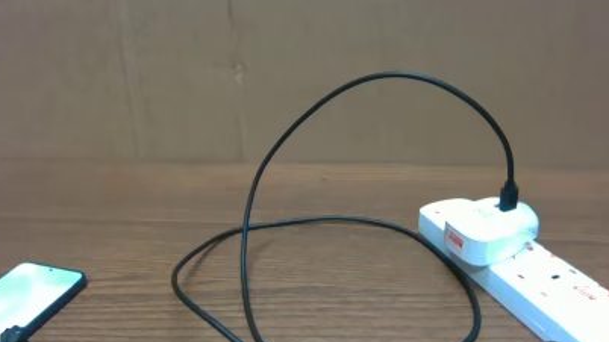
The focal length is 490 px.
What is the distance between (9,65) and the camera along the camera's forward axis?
0.650m

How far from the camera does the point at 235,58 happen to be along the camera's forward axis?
23.88 inches

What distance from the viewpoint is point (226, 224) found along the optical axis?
1.652ft

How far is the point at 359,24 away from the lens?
1.878 feet

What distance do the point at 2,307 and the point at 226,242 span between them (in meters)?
0.193

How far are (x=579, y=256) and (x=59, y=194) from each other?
1.832 feet

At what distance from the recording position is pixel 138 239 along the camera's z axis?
1.590 feet

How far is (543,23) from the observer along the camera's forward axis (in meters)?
0.546

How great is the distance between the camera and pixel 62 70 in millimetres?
643

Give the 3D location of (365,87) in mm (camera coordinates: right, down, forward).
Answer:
(73, -101, 598)

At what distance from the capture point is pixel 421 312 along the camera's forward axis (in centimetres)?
37.2

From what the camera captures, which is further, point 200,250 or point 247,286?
point 200,250

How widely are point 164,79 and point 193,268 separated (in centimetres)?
29.3

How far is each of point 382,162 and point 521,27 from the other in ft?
0.718

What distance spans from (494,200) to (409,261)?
0.291ft

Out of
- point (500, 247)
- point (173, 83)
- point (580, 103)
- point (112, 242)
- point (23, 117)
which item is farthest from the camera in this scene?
point (23, 117)

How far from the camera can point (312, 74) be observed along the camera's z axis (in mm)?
602

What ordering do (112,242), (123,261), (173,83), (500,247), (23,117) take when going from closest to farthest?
(500,247)
(123,261)
(112,242)
(173,83)
(23,117)

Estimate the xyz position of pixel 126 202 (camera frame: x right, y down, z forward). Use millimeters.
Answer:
(-205, 36, 560)

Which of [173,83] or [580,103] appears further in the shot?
[173,83]

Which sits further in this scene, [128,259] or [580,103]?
[580,103]

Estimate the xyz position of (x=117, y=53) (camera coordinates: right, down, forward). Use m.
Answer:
(-0.238, -0.149, 0.624)

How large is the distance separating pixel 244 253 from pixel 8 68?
1.524 feet
